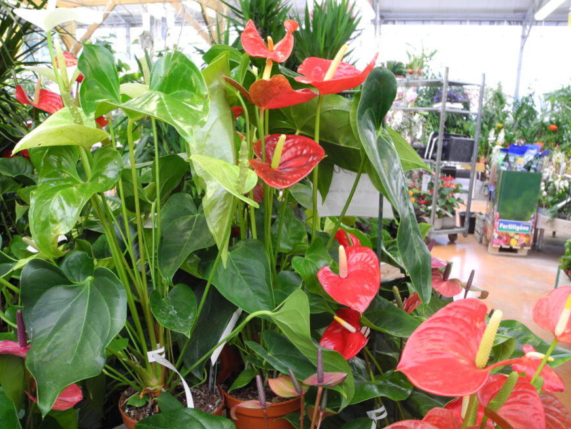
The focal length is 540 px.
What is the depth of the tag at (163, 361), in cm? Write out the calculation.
Edges: (153, 350), (192, 408)
True size ≈ 11.9 cm
Size in the image = √((192 − 153)² + (408 − 350)²) = 70 px
Depth = focal length × true size / size in the image = 540 × 11.9 / 70 = 91.8 cm
